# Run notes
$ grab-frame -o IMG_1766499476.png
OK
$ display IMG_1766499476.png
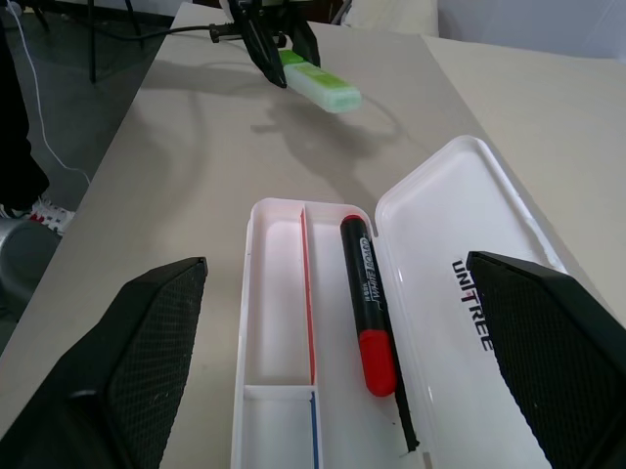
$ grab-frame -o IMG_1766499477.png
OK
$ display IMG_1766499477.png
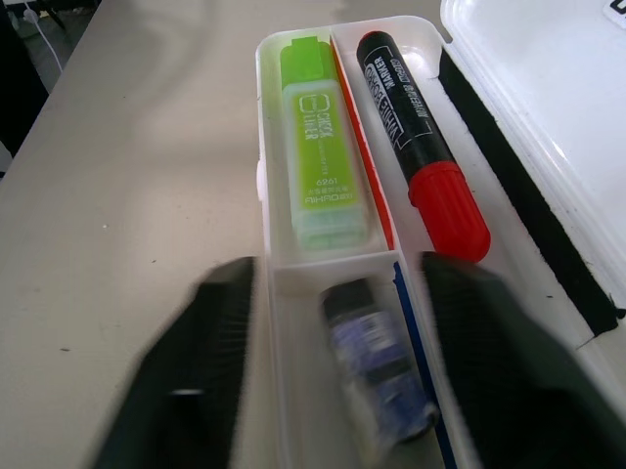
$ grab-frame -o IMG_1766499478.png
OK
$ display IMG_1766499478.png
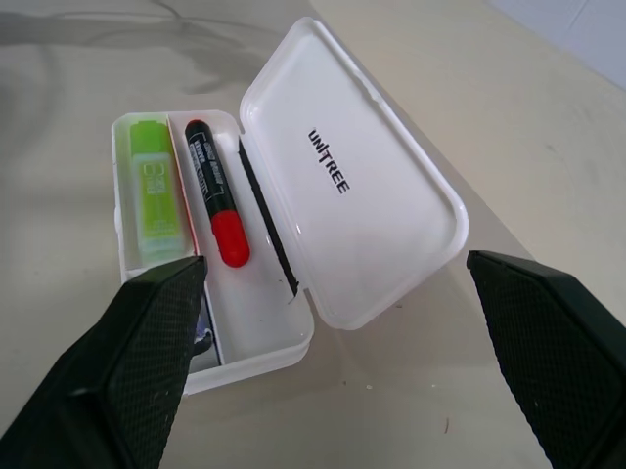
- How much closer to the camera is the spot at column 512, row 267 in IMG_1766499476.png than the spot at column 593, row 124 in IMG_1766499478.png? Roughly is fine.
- 13 inches
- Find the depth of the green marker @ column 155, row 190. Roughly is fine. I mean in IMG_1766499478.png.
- Roughly 9 inches
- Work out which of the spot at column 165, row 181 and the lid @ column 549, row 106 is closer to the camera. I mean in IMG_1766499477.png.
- The lid @ column 549, row 106
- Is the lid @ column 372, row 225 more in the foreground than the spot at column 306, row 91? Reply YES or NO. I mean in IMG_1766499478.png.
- YES
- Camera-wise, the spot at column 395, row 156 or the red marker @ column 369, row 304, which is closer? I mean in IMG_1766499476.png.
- The red marker @ column 369, row 304
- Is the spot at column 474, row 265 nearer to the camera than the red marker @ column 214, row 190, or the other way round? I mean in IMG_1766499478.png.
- The spot at column 474, row 265
